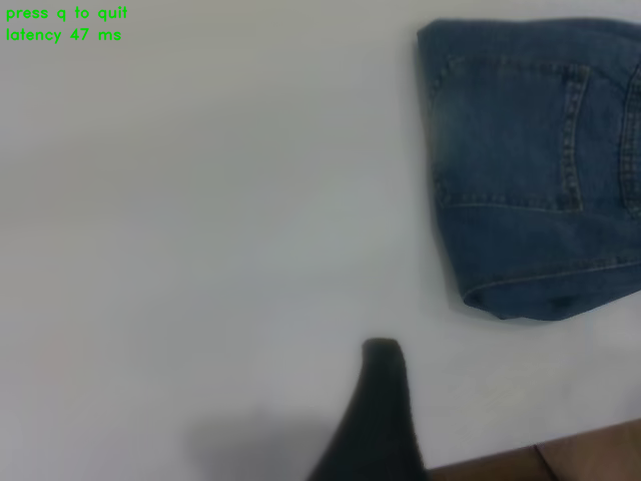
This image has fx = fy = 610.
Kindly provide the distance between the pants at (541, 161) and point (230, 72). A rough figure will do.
About 256 mm apart.
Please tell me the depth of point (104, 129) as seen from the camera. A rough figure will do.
It's roughly 479 mm from the lens.
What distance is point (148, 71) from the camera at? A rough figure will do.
493 mm.
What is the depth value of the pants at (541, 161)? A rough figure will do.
Depth: 478 mm.
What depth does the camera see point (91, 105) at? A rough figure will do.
It's about 482 mm away.
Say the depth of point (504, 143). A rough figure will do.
Depth: 476 mm.
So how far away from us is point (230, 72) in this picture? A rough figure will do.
Around 500 mm.
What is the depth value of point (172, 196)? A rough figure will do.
That's 472 mm.
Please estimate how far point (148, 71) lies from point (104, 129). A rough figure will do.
Roughly 59 mm in a straight line.
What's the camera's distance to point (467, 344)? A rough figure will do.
Approximately 469 mm.
